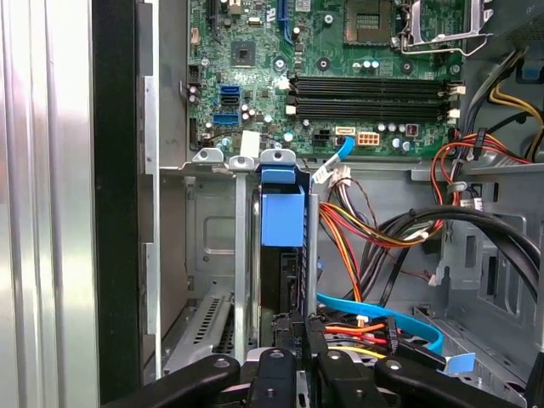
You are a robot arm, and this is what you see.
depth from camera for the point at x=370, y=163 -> Seen from the camera, the point at x=370, y=163 lies at a depth of 0.316 m.
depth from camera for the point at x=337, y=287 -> Seen from the camera, the point at x=337, y=287 lies at a depth of 0.326 m.
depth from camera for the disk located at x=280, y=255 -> Seen from the camera, the disk located at x=280, y=255 lies at a depth of 0.174 m.
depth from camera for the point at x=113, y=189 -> Seen from the camera, the point at x=113, y=189 lies at a depth of 0.150 m.
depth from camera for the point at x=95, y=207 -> Seen from the camera, the point at x=95, y=207 lies at a depth of 0.150 m.
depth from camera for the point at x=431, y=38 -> Seen from the camera, the point at x=431, y=38 lies at a depth of 0.298 m.
